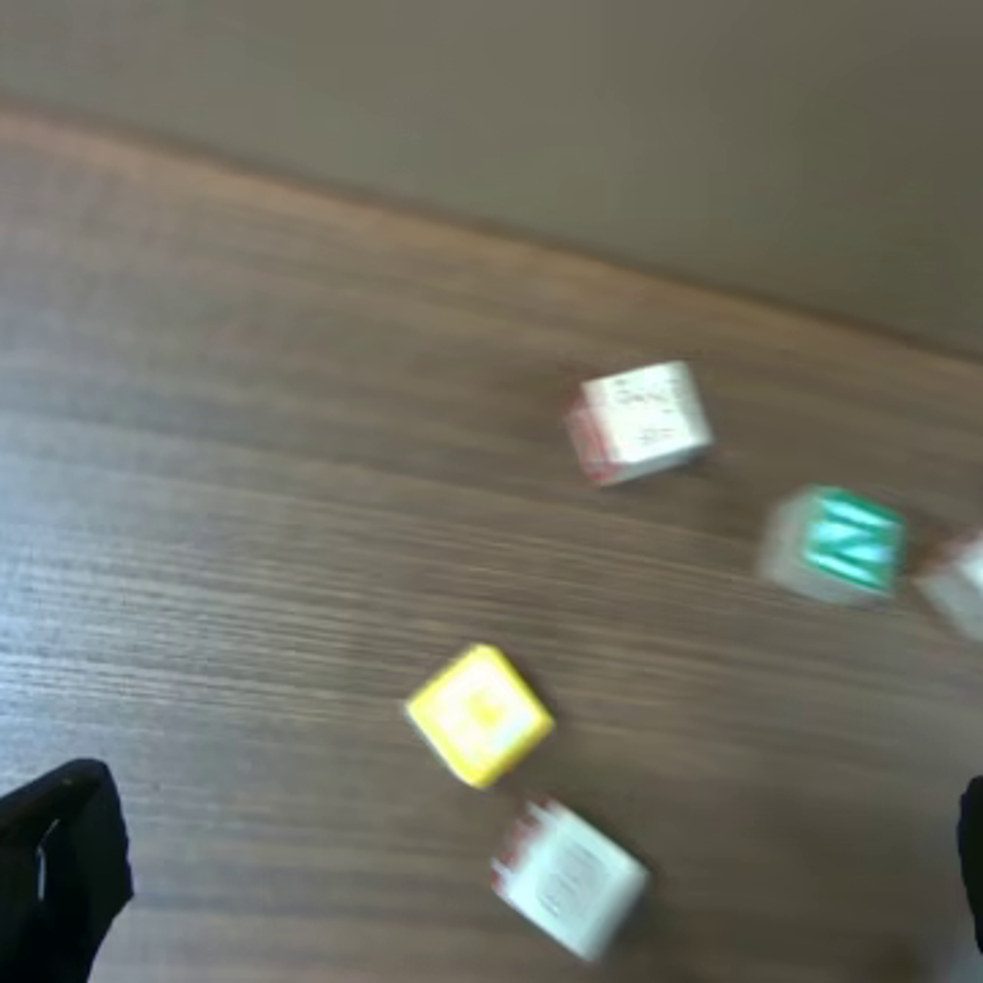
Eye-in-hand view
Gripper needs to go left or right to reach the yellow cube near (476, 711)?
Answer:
left
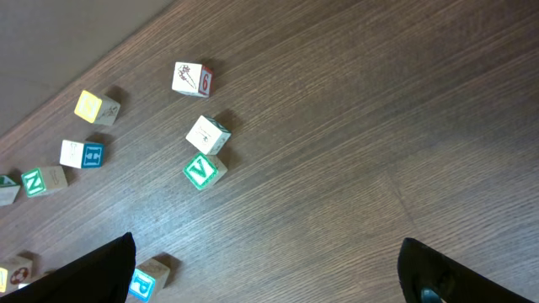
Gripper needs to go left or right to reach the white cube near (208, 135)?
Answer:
left
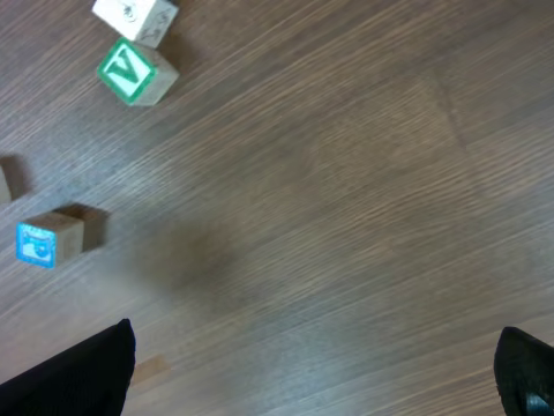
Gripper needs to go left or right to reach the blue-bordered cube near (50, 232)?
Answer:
left
